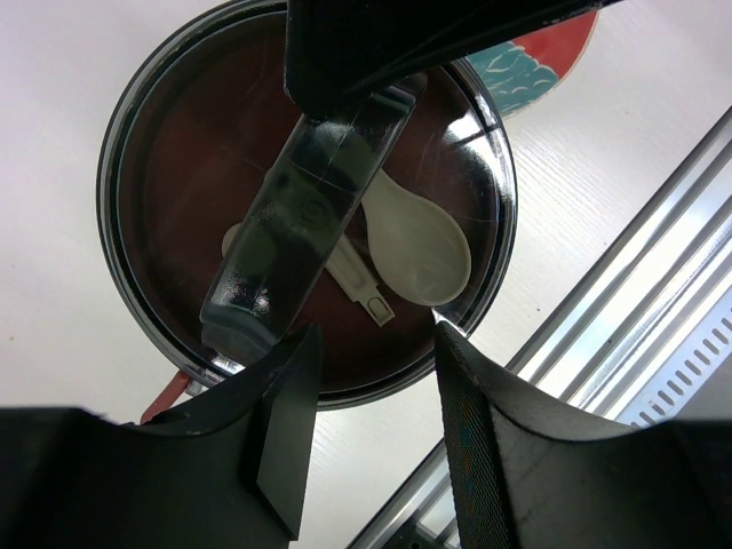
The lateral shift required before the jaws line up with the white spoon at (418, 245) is 1.5 cm right.
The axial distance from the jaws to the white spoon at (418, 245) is 2.9 cm.
